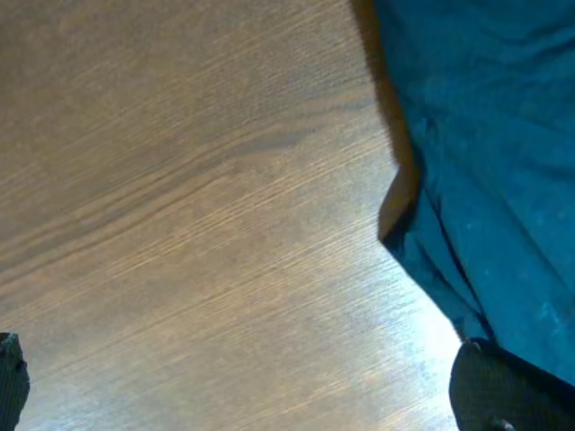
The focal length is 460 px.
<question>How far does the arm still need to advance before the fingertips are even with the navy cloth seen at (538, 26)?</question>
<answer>Something like 8in.</answer>
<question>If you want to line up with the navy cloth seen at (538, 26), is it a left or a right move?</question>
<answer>My answer: right.</answer>
